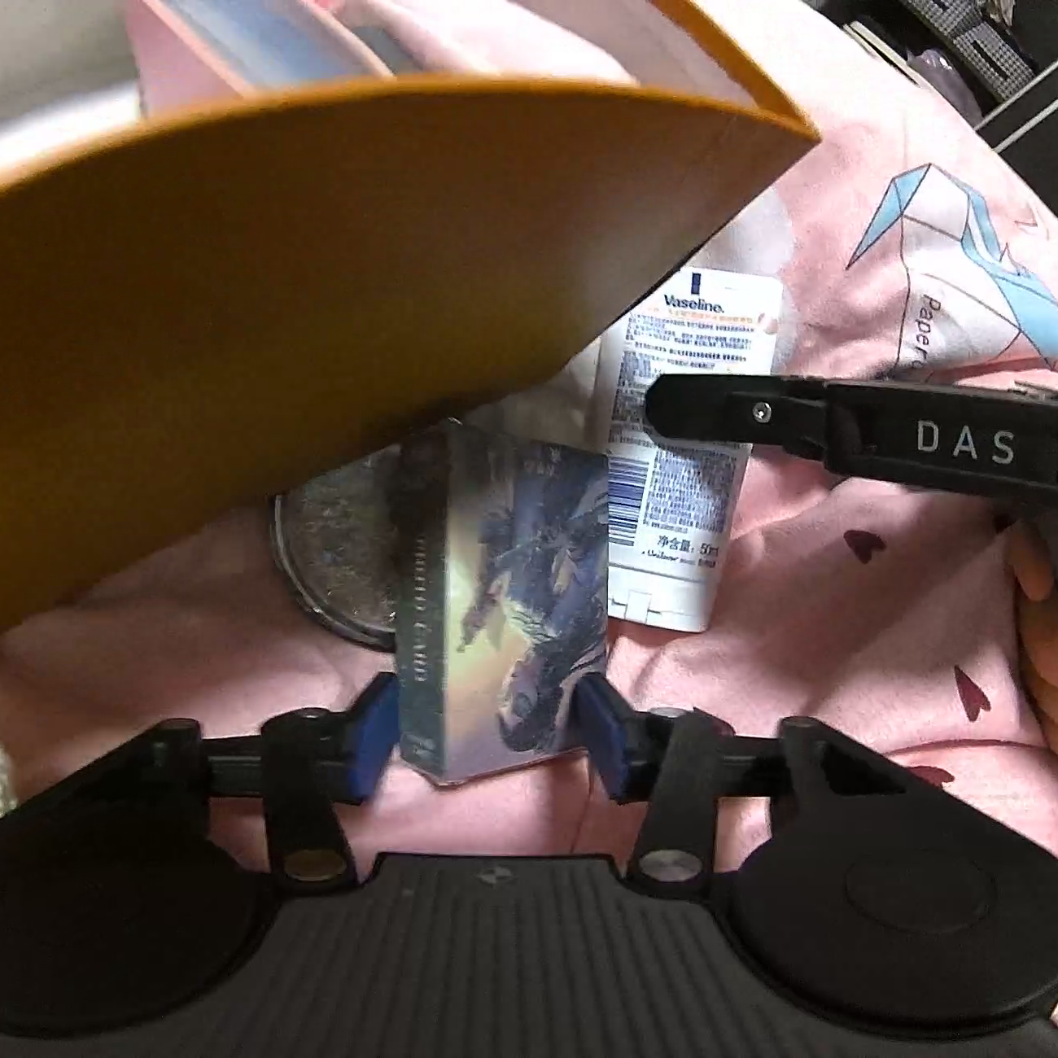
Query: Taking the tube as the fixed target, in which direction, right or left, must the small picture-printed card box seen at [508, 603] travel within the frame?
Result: right
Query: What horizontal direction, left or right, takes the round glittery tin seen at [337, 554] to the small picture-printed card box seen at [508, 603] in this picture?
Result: right
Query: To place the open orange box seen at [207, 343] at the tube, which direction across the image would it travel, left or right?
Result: right
